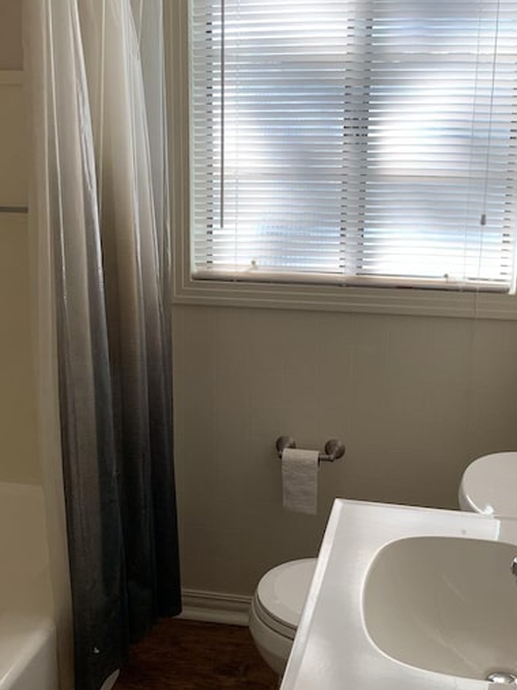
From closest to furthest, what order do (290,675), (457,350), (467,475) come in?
(290,675) < (467,475) < (457,350)

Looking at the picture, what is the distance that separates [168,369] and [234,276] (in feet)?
1.21

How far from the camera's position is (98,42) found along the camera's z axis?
230 cm

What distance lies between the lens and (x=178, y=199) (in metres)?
2.85

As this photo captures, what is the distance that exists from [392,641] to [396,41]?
173 cm

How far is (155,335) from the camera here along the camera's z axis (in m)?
2.62

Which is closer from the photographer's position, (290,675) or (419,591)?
(290,675)

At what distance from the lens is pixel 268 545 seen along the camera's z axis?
3019 millimetres

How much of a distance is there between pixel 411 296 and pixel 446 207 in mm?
282

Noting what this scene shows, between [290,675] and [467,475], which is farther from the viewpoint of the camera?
[467,475]

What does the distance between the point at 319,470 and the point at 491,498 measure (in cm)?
80

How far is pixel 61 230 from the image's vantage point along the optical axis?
2168mm

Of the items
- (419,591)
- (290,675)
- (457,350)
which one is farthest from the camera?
(457,350)

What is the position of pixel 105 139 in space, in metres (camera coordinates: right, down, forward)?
(-0.40, -0.54, 2.39)

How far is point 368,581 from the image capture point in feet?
5.34

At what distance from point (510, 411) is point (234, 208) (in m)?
1.05

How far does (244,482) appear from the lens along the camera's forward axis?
2990 millimetres

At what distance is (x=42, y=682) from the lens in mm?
2259

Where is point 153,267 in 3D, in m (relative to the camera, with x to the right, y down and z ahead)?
(-0.30, -0.22, 2.58)

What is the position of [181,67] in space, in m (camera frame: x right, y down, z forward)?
(-0.23, -0.84, 2.75)

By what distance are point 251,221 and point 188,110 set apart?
1.27 ft

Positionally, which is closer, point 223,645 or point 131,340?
point 131,340

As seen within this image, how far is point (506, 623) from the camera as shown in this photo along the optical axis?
169cm
